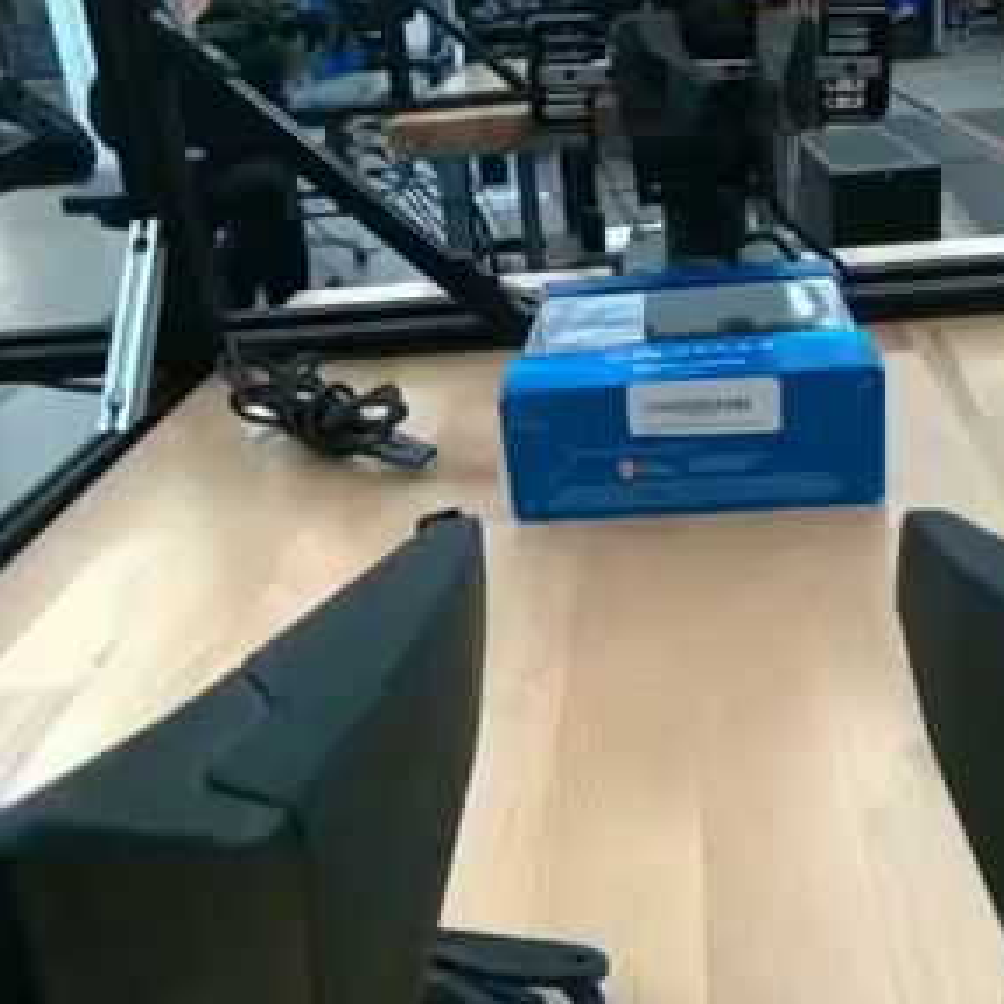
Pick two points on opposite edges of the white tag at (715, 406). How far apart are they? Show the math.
Real size ~ 6.7 cm
Edges: (627, 411), (778, 404)
Apparent size = sqrt((778 - 627)**2 + (411 - 404)**2) = 151 px
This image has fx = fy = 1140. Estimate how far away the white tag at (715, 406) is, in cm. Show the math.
Depth = focal length * real size / apparent size = 1140 * 6.7 / 151 = 50.6 cm
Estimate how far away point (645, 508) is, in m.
0.53
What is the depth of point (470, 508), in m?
0.55
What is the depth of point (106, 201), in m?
0.80
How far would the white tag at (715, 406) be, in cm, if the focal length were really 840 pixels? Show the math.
Depth = focal length * real size / apparent size = 840 * 6.7 / 151 = 37.3 cm
